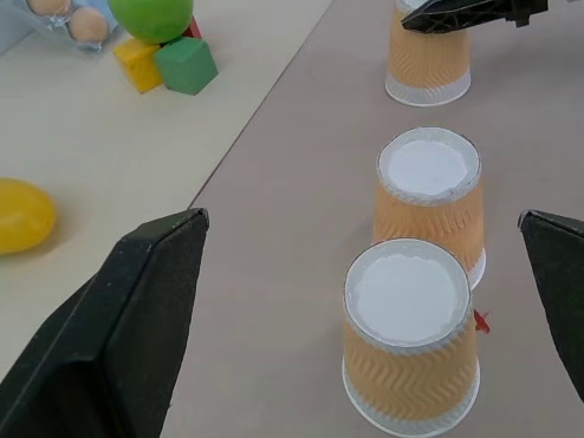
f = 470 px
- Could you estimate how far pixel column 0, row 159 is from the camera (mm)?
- 468 millimeters
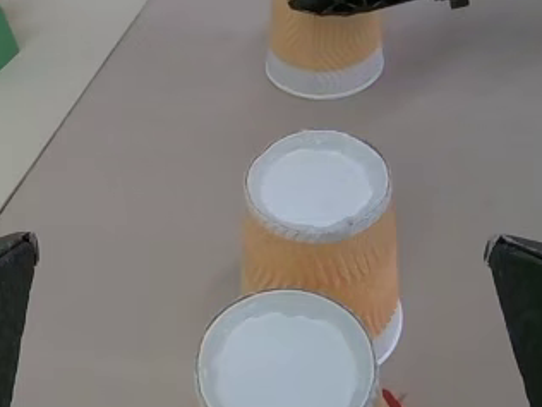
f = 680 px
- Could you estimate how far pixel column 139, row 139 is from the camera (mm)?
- 395 millimeters
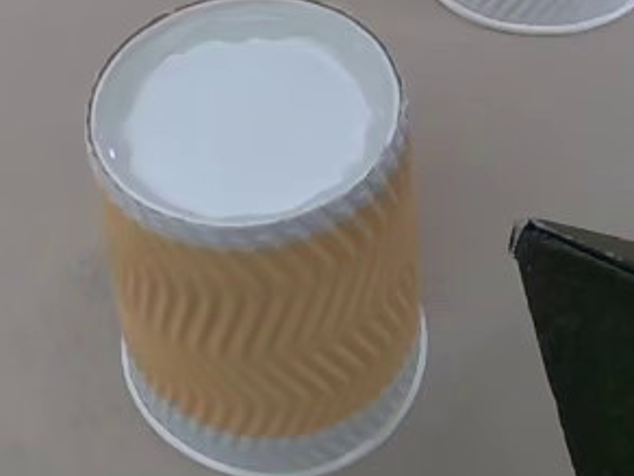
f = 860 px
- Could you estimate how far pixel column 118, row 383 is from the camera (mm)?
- 206 millimeters
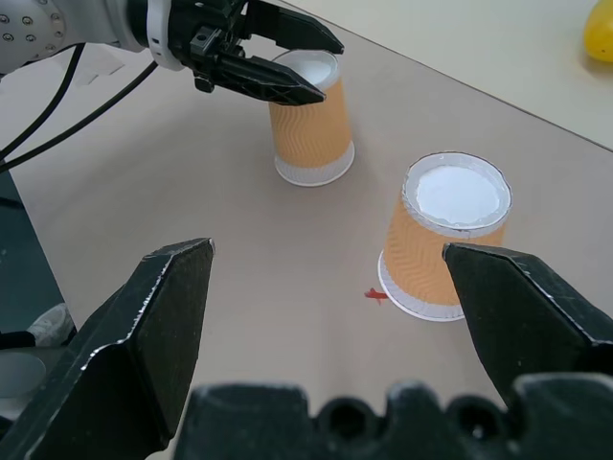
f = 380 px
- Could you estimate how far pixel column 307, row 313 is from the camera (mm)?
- 257 millimeters
